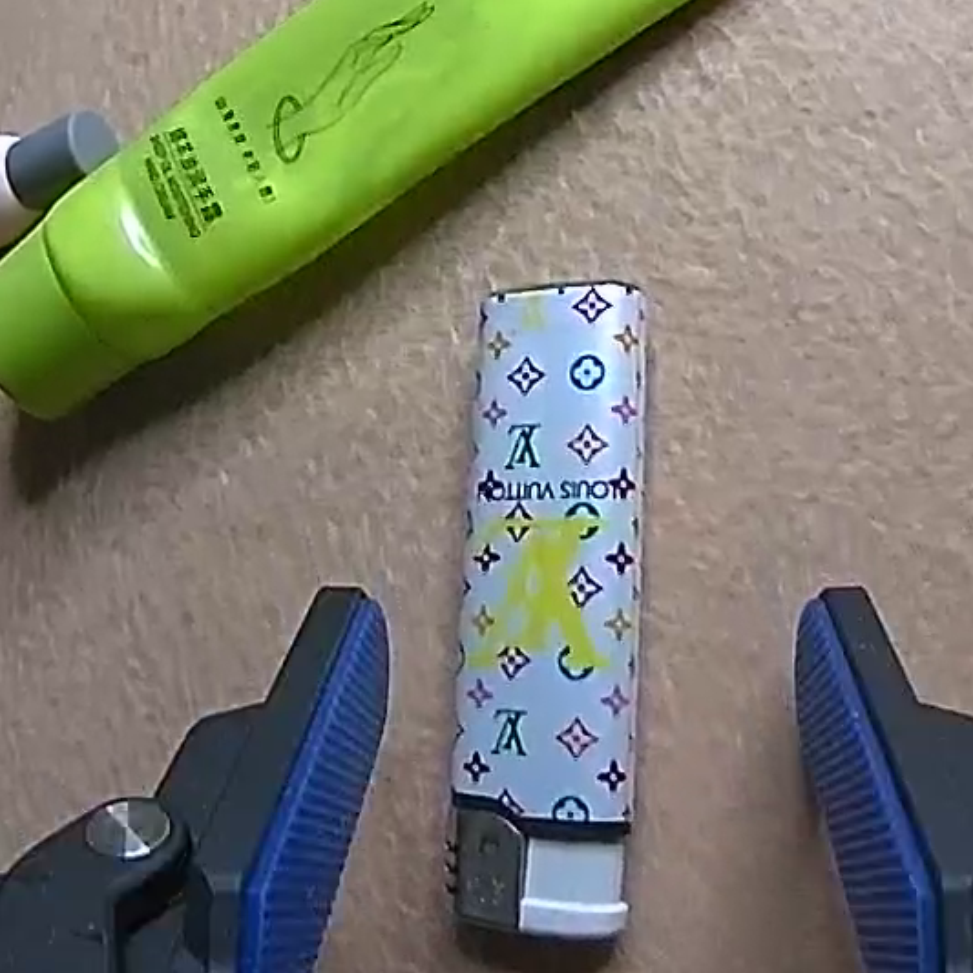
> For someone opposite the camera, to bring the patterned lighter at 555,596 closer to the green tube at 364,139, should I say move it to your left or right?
right
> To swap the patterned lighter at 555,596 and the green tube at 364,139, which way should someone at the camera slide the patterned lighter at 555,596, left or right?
left
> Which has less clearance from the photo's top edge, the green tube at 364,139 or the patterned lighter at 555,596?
the green tube
